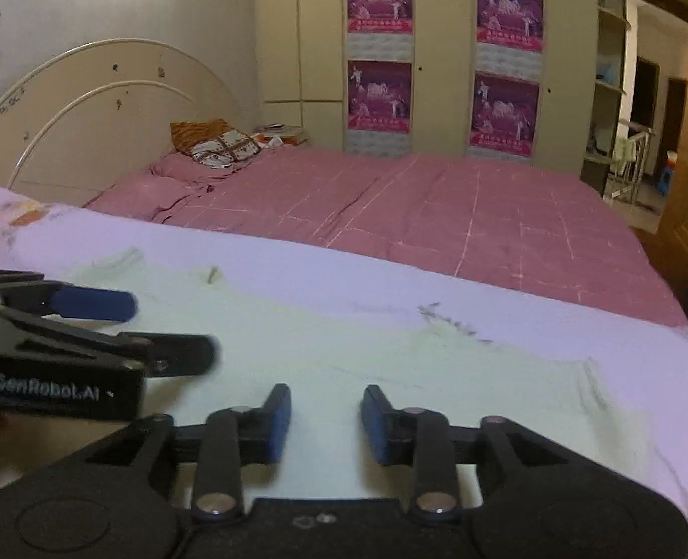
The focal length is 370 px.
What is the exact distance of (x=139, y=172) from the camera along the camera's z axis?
1393 millimetres

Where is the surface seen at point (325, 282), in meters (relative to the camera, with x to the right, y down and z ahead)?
(-0.011, 0.001, 0.226)

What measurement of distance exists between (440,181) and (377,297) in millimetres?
1167

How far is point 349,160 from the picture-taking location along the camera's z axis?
1.66 meters

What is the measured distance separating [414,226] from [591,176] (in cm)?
201.4

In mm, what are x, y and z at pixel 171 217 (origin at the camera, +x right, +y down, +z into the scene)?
(-546, -206, 1104)

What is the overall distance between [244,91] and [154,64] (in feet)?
2.60

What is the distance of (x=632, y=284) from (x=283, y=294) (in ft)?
2.99

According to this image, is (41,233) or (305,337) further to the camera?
(41,233)

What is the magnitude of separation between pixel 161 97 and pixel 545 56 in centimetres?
202.1

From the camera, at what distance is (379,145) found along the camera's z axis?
221.0 centimetres

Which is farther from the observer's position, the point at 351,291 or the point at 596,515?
the point at 351,291

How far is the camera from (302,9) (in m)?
1.86

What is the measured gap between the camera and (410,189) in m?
1.19

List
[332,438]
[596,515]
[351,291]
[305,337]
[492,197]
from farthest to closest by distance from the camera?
[492,197] > [351,291] > [305,337] > [332,438] > [596,515]

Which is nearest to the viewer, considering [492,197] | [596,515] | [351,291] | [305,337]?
[596,515]

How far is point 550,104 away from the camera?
5.865ft

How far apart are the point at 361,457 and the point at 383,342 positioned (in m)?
0.06

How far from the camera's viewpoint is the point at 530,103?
1.82 meters

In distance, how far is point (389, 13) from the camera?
5.806 ft

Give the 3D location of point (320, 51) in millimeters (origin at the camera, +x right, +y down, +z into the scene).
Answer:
(-131, -1397, 1999)

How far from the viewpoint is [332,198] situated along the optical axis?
120.6 centimetres
